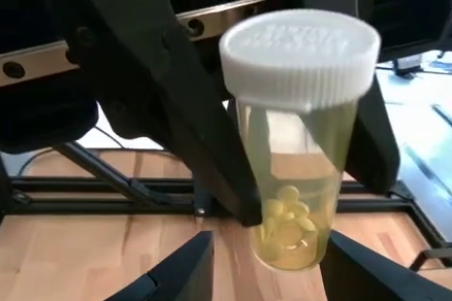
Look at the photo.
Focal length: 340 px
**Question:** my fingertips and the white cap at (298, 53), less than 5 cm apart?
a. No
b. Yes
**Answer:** a. No

